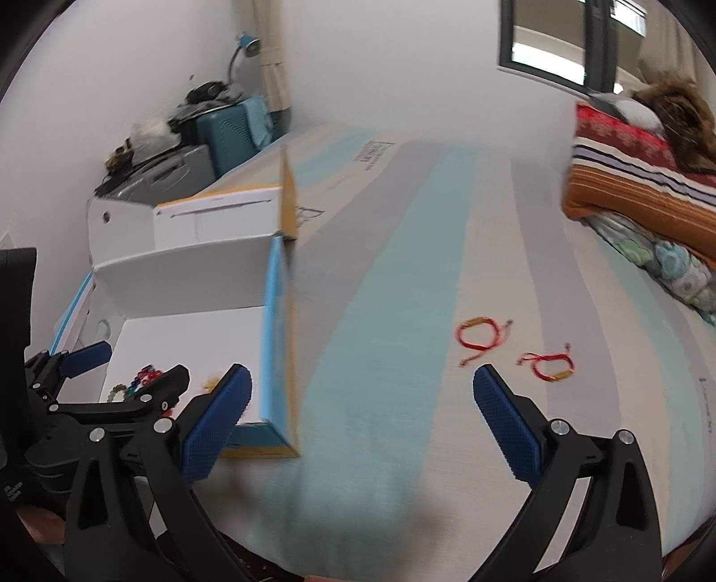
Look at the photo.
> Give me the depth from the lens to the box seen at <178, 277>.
13 inches
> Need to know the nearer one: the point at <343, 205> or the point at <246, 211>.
The point at <246, 211>
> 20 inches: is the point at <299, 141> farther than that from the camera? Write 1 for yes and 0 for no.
1
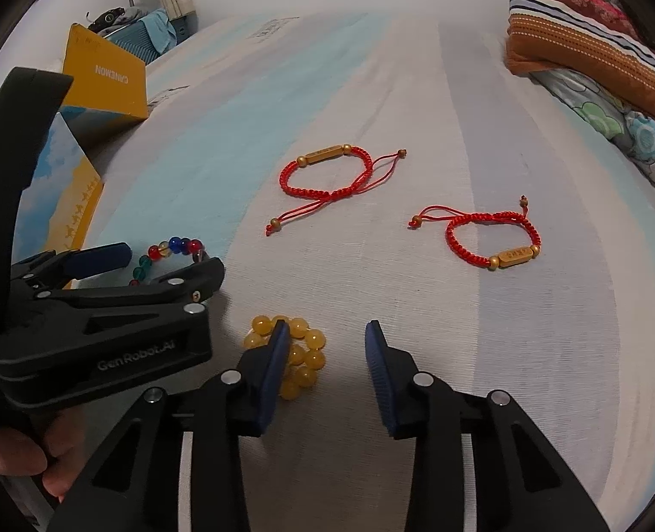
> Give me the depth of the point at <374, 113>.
9 inches
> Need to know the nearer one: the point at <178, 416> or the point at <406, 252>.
The point at <178, 416>
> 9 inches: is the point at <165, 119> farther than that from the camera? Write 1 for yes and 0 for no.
1
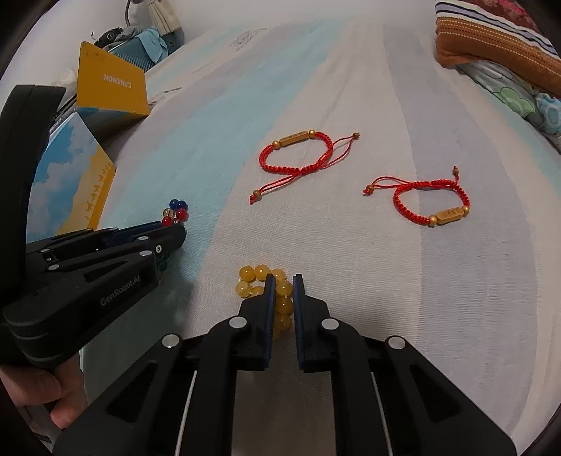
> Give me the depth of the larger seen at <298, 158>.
7 inches
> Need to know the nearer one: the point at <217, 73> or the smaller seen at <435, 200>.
The smaller seen at <435, 200>
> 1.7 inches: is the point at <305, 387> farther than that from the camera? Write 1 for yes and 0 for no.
1
